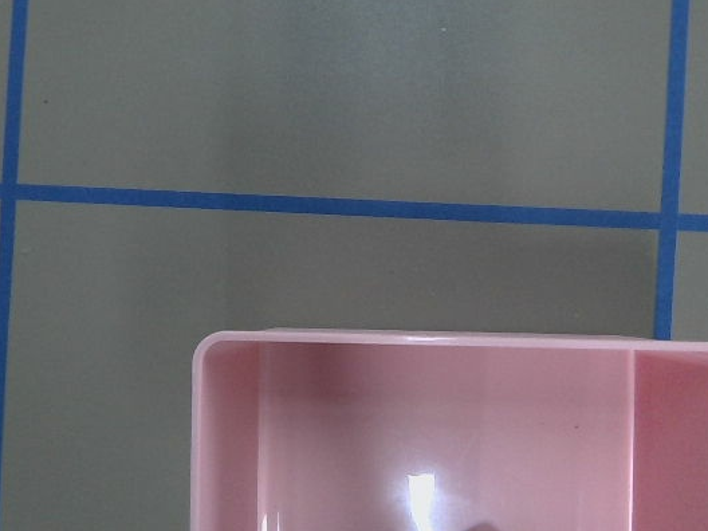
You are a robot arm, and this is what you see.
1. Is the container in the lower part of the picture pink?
Yes, the container is pink.
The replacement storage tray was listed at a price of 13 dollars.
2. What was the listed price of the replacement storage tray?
13 dollars
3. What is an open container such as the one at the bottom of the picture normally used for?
It is normally used for holding and storing items.
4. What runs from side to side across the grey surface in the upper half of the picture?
It is a straight blue stripe.
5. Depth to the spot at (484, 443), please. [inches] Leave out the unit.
14.7
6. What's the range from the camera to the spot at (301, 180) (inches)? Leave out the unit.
14.9
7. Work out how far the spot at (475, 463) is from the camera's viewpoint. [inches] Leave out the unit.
14.7
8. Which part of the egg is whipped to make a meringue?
The egg white
